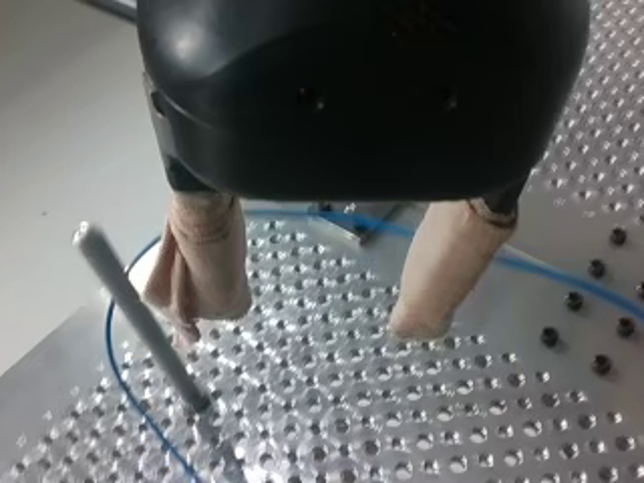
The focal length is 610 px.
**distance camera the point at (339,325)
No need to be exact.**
The depth is 38 centimetres.

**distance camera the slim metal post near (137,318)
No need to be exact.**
The depth is 27 centimetres.

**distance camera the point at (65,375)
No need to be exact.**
The depth is 37 centimetres.

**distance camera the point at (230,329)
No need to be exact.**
The depth is 38 centimetres.

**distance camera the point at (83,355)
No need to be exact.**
The depth is 38 centimetres.

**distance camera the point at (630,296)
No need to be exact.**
The depth is 37 centimetres.

